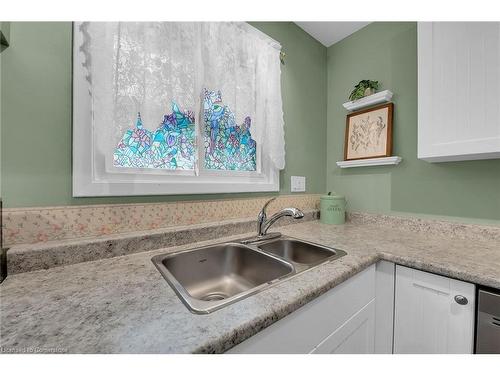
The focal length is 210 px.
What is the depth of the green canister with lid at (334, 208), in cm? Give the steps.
Endpoints: (331, 191), (331, 224)
Physical size ≈ 24.5 cm
Size in pixels = 224 - 191 = 33 px
Depth = focal length * physical size / size in pixels = 210 * 24.5 / 33 = 155.9 cm
